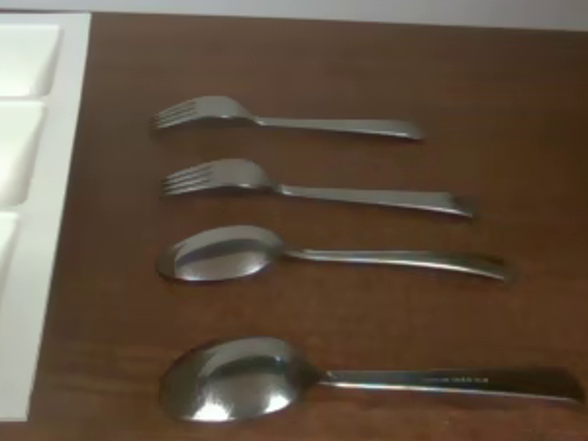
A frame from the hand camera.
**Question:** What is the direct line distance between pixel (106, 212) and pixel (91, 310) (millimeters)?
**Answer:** Close to 78 millimeters.

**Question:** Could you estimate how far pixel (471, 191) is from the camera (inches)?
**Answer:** 16.6 inches.

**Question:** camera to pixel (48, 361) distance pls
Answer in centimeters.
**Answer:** Its depth is about 27.5 centimeters.

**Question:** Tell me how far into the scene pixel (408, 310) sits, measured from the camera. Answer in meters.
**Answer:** Roughly 0.332 meters.

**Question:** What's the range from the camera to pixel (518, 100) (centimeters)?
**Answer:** About 52.3 centimeters.

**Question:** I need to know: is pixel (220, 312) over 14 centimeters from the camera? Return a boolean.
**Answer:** true

